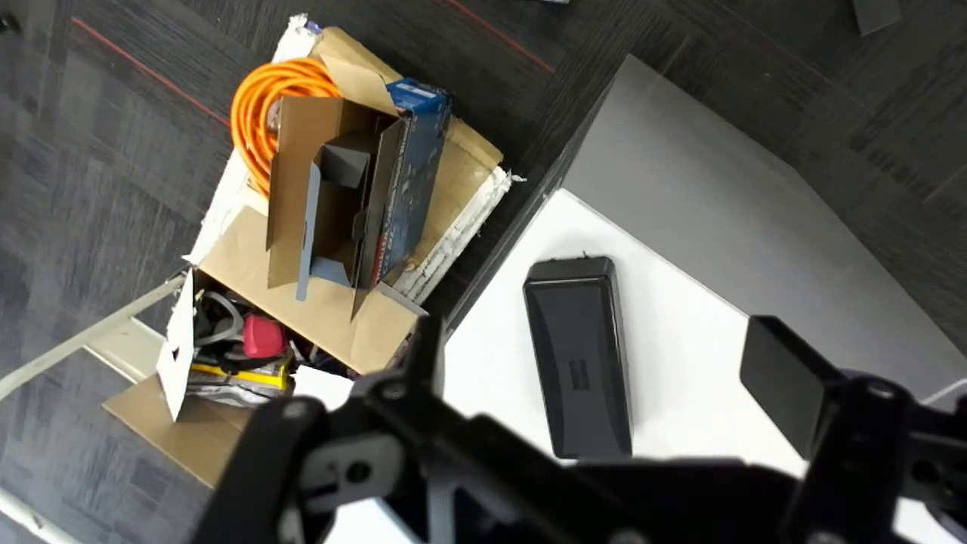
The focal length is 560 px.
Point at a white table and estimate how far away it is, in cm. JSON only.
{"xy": [680, 355], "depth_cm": 32.3}
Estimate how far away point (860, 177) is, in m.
1.170
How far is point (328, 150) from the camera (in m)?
0.853
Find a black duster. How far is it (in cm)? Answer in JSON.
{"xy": [578, 355], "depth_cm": 31.3}
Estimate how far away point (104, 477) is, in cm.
211.0
